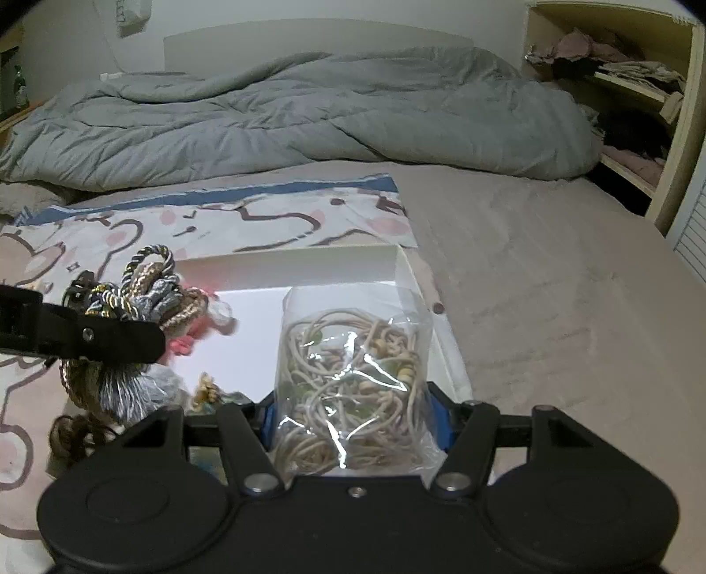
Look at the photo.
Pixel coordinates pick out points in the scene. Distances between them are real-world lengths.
(1) How far would I have to move to get from pixel (504, 312) to pixel (309, 234) in a straight line?
Solution: Approximately 11.1in
(2) How far would I have to move to get from pixel (525, 353) to pixel (419, 28) in a straight line?
Solution: Approximately 46.8in
(3) How far would I have to move to get from pixel (214, 206) to pixel (334, 79) in a straight line?
Solution: Approximately 23.4in
(4) Which of pixel (334, 79) and pixel (544, 272) is at the front, depth-wise?
Solution: Pixel (544, 272)
(5) For this image, determine the depth of pixel (214, 206).
Solution: Approximately 20.2in
(6) Find the distance between pixel (309, 234) and the camera.
Solution: Approximately 17.7in
(7) As seen in the photo, which lies farther from the camera: pixel (419, 28) or pixel (525, 353)?
Solution: Pixel (419, 28)
(8) please estimate depth for pixel (504, 312)
Solution: Approximately 14.9in
